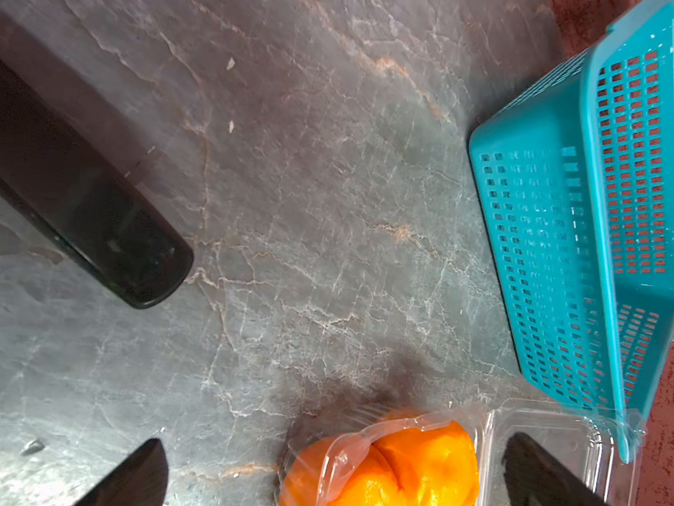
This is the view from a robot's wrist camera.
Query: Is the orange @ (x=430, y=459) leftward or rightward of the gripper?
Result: For alignment with the orange @ (x=430, y=459), the direction of travel is right.
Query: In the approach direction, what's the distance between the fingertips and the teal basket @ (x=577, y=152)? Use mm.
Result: Along the gripper's pointing direction, the teal basket lies ahead of the fingertips by 170 mm.
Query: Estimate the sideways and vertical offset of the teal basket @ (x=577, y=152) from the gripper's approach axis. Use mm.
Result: To center the teal basket @ (x=577, y=152) on the tool axis, the gripper moves 160 mm right and 43 mm up.
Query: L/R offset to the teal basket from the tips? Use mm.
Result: The side-to-side move that centers the gripper on the teal basket is 160 mm right.
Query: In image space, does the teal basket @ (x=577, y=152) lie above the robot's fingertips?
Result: Yes.
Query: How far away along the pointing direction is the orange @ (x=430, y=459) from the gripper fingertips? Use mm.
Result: The orange @ (x=430, y=459) lies ahead of the gripper tips, along the gripper axis, by 74 mm.
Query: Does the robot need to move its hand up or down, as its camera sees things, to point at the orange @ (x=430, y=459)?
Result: To line up on the orange @ (x=430, y=459), the camera view shows the gripper should go down.
